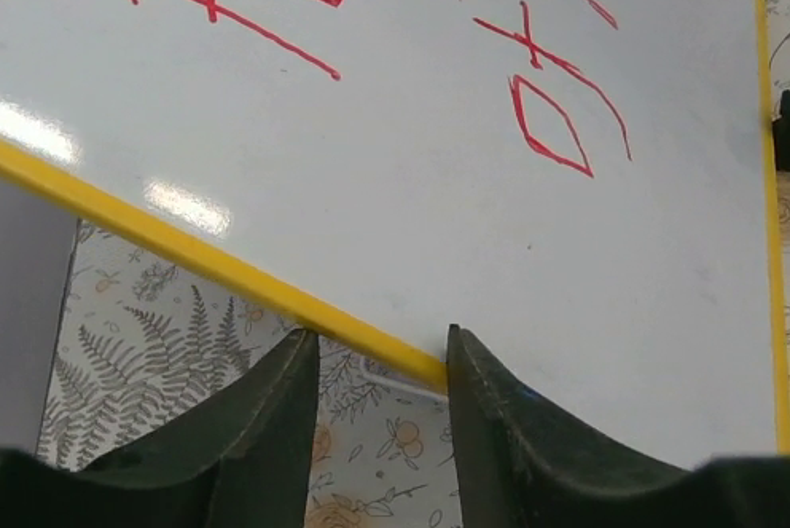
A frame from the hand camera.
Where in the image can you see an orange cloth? This image doesn't seem to have an orange cloth in it.
